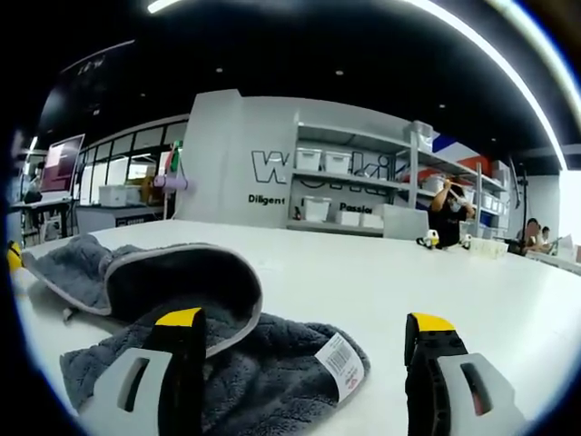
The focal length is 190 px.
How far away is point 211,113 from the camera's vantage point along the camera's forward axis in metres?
2.275

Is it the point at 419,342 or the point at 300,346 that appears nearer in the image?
the point at 419,342

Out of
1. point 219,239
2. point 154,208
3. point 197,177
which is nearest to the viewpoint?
point 219,239

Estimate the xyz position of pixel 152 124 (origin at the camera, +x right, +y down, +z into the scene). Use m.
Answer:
(-3.239, -2.216, 2.752)

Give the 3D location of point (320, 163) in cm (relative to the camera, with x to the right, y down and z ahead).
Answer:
(20.7, -73.1, 210.2)

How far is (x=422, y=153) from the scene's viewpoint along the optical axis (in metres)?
2.074

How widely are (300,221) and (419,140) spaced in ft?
6.262

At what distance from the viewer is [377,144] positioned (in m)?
2.252

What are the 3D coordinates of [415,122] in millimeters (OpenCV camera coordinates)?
(1537, -1437, 2010)

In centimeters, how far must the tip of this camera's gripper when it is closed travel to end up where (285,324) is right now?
5.4

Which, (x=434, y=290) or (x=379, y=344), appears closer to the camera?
(x=379, y=344)

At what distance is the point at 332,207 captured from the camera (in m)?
2.667

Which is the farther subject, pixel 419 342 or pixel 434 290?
pixel 434 290

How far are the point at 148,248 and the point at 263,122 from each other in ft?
8.682

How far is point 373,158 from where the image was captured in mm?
2610

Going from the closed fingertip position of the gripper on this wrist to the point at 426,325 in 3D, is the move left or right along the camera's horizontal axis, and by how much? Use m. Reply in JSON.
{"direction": "right", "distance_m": 0.051}

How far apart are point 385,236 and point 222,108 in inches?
108.21

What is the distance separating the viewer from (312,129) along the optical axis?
2.012 m

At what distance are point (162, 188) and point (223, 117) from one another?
1352 mm

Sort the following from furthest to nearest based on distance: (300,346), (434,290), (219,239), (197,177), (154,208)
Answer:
(197,177) → (154,208) → (219,239) → (434,290) → (300,346)

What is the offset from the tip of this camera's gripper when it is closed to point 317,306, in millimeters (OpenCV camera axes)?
(9, 54, 121)

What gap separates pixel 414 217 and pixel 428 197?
1.643 m

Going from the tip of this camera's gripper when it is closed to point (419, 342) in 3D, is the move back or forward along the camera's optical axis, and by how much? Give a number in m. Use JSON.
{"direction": "back", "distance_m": 0.066}

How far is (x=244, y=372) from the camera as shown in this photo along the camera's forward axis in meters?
0.113

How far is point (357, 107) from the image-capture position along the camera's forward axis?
8.286 feet

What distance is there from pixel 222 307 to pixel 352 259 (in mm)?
430

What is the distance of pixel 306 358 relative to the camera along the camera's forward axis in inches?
5.43
